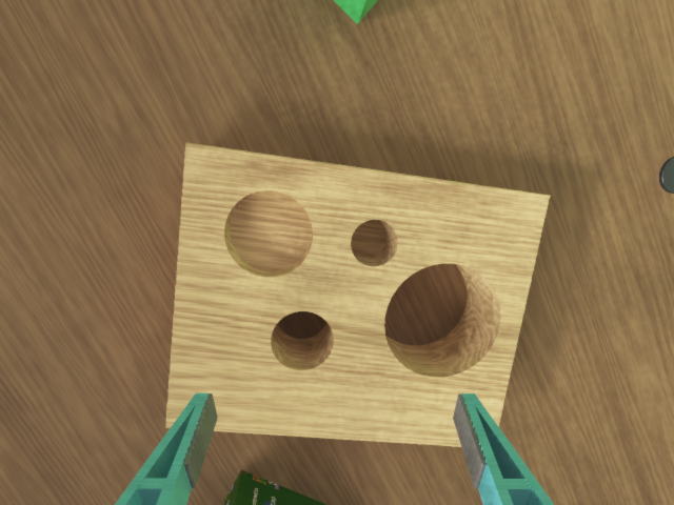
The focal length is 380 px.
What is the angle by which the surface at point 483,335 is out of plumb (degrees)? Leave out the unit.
0
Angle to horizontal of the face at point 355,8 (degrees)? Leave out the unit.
90
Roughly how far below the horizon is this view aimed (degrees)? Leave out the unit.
79
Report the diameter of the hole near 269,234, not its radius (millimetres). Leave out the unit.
33
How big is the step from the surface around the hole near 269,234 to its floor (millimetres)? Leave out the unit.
11
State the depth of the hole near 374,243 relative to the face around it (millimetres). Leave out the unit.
19
